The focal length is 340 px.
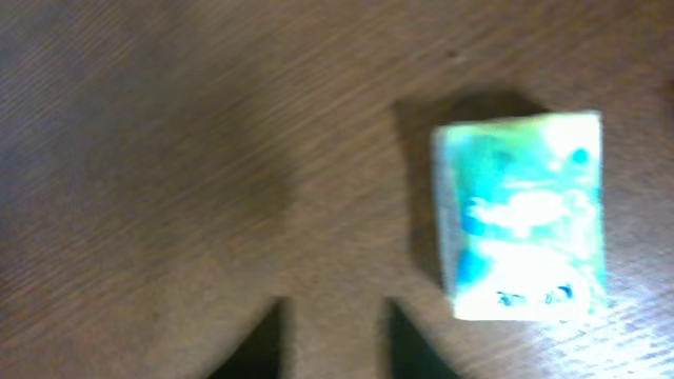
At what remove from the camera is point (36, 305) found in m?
0.189

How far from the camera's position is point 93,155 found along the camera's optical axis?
0.583 ft

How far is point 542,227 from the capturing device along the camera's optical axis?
4.52 inches

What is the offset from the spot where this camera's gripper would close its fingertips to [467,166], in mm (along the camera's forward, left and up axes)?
(24, -47, 42)

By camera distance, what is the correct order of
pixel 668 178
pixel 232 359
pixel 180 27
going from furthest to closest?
pixel 180 27 > pixel 668 178 > pixel 232 359

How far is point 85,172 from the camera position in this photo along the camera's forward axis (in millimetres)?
179

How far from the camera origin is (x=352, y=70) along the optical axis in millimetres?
154

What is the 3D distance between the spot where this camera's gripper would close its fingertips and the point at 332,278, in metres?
0.067

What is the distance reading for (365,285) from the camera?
0.521 feet

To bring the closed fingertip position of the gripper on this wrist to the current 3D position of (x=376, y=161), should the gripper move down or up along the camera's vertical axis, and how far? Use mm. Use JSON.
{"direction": "up", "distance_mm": 47}

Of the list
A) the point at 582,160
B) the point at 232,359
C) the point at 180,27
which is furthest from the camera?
the point at 180,27

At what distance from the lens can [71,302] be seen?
18.6cm

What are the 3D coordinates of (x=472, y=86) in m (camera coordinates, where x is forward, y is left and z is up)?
(0.146, -0.059, 0.043)

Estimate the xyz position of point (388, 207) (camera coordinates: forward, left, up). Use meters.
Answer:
(0.155, -0.024, -0.009)

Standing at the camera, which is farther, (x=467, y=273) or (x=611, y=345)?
(x=611, y=345)

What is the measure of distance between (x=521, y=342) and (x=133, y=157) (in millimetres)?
205

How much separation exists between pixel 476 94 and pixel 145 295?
0.621ft

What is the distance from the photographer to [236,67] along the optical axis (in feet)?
0.532

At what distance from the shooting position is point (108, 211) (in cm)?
17.8

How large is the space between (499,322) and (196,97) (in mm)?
175

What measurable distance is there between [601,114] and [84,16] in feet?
0.809

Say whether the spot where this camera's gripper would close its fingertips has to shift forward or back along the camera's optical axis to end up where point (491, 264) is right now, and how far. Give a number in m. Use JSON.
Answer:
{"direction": "forward", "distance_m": 0.025}

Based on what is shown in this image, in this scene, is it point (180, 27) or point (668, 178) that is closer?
point (668, 178)

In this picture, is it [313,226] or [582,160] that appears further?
[313,226]

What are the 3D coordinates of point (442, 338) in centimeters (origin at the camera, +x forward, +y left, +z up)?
(15.5, -5.0, -6.8)

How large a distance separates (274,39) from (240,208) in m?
0.082

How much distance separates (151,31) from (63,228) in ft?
0.380
